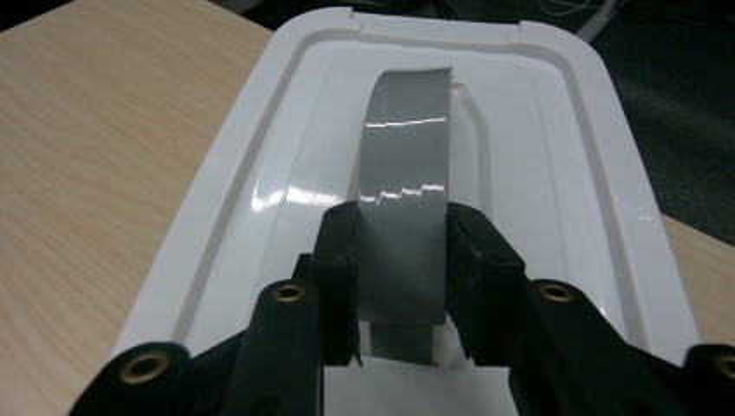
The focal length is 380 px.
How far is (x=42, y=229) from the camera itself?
11.15 inches

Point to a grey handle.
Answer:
(406, 200)

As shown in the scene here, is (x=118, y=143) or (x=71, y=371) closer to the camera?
(x=71, y=371)

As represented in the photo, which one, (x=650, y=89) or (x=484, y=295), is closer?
(x=484, y=295)

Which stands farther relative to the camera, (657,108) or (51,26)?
(657,108)

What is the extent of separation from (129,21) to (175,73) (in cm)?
12.6

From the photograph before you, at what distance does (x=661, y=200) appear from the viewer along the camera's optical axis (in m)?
1.07

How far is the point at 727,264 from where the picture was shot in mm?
272

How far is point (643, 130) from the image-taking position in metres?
1.22

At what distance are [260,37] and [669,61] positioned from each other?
65.34 inches

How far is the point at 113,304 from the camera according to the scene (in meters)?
0.25

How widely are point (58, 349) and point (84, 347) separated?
0.02 meters

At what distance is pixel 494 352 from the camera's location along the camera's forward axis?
0.08 metres

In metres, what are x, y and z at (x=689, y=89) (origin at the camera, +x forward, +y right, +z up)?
(1.337, 1.151, 0.423)

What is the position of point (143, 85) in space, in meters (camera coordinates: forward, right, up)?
(0.375, -0.224, 0.122)

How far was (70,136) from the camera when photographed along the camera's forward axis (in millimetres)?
336

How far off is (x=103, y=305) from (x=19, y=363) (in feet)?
0.17

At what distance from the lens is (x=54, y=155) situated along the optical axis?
324 millimetres
